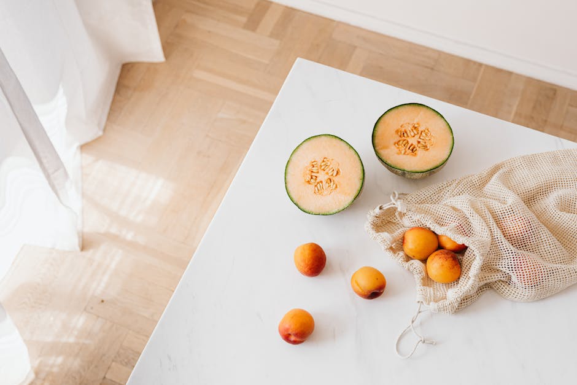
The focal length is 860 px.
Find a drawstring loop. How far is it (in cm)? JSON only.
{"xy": [414, 332], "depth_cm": 130.9}
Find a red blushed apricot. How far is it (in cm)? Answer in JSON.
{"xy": [420, 242], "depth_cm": 133.5}
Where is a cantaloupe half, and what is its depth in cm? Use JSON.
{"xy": [412, 140], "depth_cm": 139.4}
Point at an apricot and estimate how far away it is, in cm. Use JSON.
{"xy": [368, 282], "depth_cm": 131.3}
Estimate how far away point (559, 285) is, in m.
1.311
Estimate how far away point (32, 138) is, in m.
1.684
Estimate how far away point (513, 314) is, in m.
1.324
